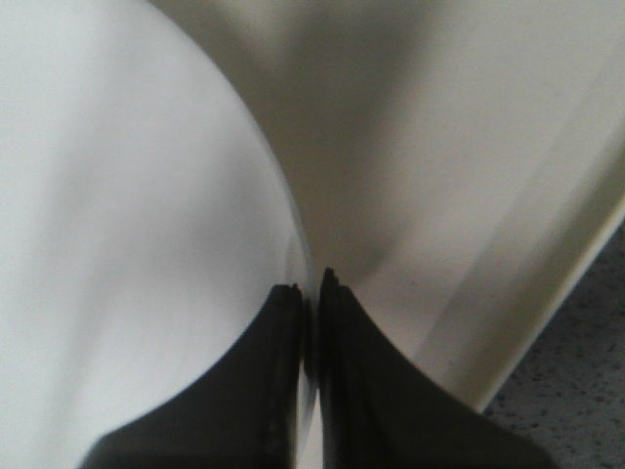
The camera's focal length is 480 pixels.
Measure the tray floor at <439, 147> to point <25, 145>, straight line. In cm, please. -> 12.0 cm.
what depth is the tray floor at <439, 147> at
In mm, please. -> 122 mm.
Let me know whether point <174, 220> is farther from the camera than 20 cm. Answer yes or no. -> No.
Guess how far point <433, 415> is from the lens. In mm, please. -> 67 mm.
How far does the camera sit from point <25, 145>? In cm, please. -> 14.4 cm.
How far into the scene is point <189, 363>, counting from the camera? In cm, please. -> 14.8 cm.
